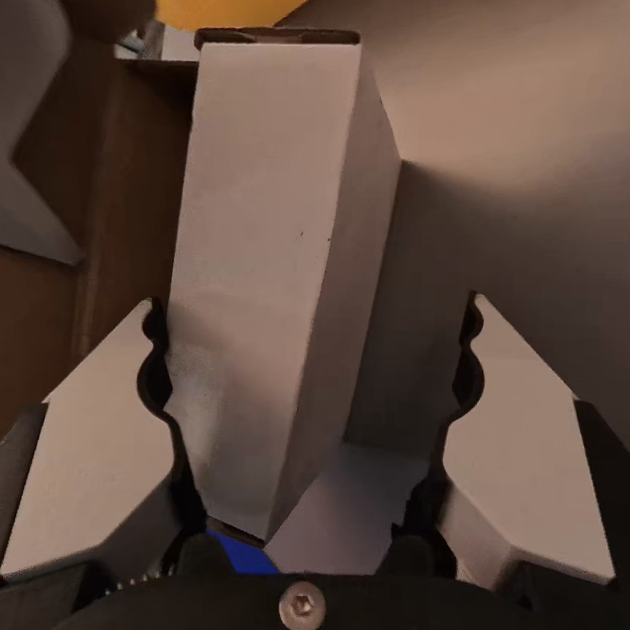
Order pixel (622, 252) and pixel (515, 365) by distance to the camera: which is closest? pixel (515, 365)
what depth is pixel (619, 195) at 13.3 centimeters
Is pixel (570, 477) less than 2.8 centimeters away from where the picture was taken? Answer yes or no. no
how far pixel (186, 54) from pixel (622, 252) 52.1 centimeters
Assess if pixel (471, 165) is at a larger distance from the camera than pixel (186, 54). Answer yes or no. no
